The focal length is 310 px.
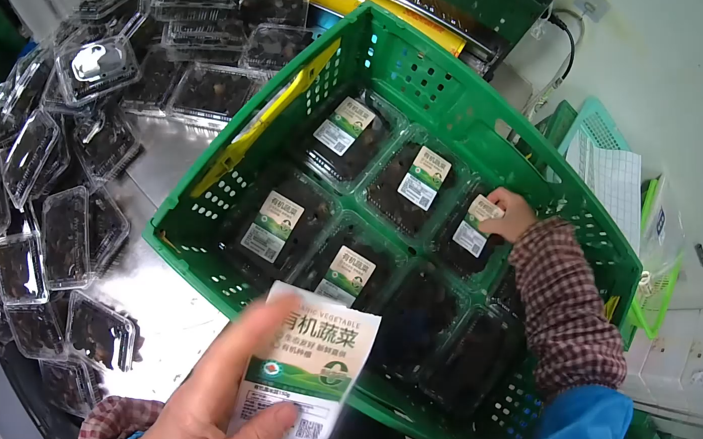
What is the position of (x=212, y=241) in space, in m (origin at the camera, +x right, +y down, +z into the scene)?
(-0.202, 0.032, 0.417)

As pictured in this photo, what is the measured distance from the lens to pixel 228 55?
19.90 inches

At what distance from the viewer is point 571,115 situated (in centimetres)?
64.1

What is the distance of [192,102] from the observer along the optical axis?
480 mm

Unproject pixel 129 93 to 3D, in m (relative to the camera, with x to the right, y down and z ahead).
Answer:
(-0.466, -0.267, 0.485)

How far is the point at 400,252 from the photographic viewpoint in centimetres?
47.0

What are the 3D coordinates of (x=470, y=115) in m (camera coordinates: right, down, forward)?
(0.172, -0.151, 0.404)

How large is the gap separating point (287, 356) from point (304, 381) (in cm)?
1.9

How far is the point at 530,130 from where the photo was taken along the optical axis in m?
0.335

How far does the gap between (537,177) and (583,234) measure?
15.5 centimetres

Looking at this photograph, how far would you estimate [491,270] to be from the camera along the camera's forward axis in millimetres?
520

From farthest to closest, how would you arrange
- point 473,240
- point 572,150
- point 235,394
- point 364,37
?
1. point 572,150
2. point 473,240
3. point 364,37
4. point 235,394

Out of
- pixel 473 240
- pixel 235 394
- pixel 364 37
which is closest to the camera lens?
pixel 235 394

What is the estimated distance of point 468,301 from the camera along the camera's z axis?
1.547 feet

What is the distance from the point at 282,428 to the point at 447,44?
668 millimetres

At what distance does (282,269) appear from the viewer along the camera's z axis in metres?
0.431

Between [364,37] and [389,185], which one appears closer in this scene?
[364,37]

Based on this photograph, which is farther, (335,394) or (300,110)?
(300,110)

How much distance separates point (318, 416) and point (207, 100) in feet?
1.735

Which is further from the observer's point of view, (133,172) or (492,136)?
(133,172)

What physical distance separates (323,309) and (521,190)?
0.446 metres

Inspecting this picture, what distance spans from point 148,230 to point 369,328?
24.6 cm

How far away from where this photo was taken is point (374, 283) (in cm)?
45.6
